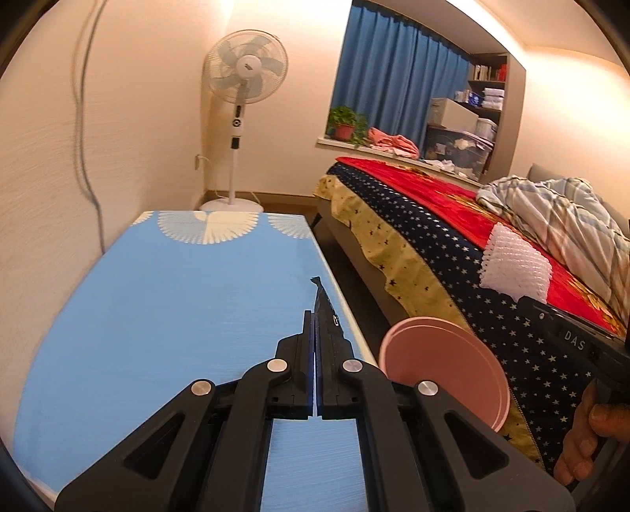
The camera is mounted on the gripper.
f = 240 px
Query: Depth check: which is nearer the camera, the bin located at 445,366 or the sleeve located at 516,268?
Result: Should be the sleeve.
Query: Depth check: which is nearer the camera, the point at 357,51 or the blue table located at 177,307?
Result: Should be the blue table located at 177,307.
Query: Depth check: which is nearer the camera, the standing fan located at 237,121 or the point at 381,198?
Result: Should be the point at 381,198.
Query: Depth check: which is nearer the camera, the point at 318,248 or the point at 518,294?
Result: Should be the point at 518,294.
Query: Depth check: which is nearer the camera, the point at 473,222 or the point at 174,115?
Result: Should be the point at 473,222.
Query: What's the z-distance of the point at 432,88 from the camera? Use centimeters.
Result: It's roughly 197.3 cm from the lens.
Query: How far do you reckon the standing fan located at 237,121 is from the blue table located at 177,307? Use centimeters.
Result: The distance is about 121.5 cm.
